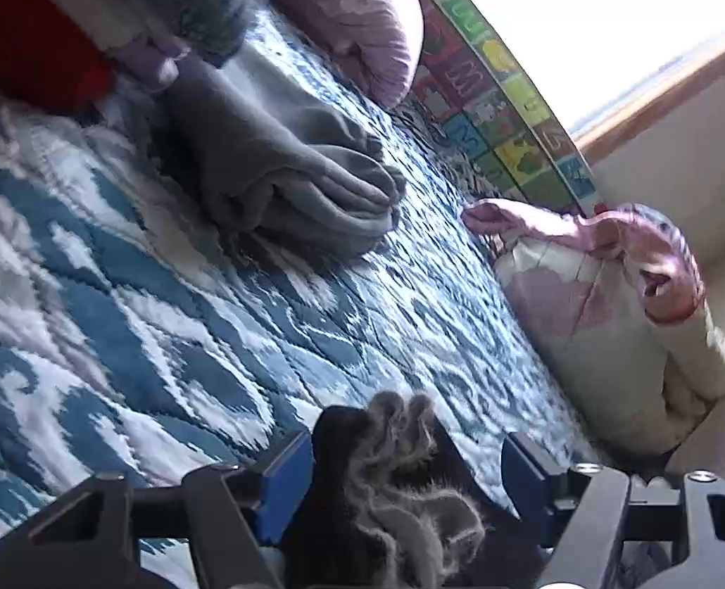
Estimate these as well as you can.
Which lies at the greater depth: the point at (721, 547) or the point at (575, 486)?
The point at (575, 486)
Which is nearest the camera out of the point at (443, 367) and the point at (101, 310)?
The point at (101, 310)
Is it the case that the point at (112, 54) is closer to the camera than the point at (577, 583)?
No
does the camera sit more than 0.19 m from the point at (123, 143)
Yes
